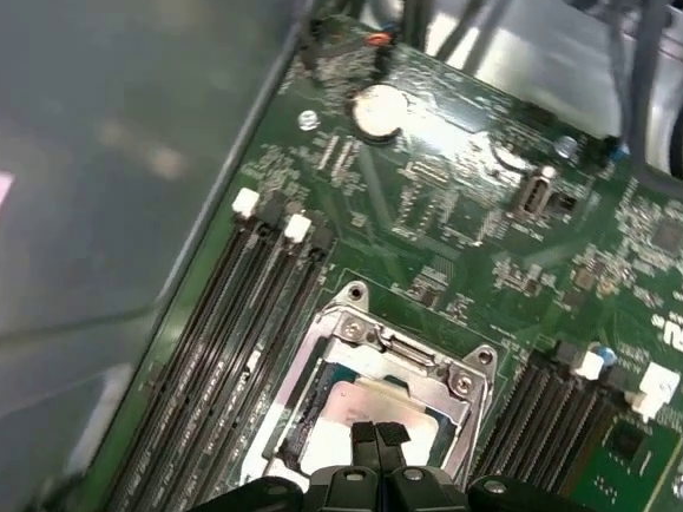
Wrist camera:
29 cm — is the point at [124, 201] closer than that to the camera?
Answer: Yes.
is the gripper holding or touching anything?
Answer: its fingers look closed over the cpu area, but it's not clear if they're touching or holding anything.
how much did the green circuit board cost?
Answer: can't tell from the photo
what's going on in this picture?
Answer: a black gripper is reaching over a green computer motherboard with a silver-framed cpu socket, some dark memory slots and a round coin battery, next to a grey metal surface.
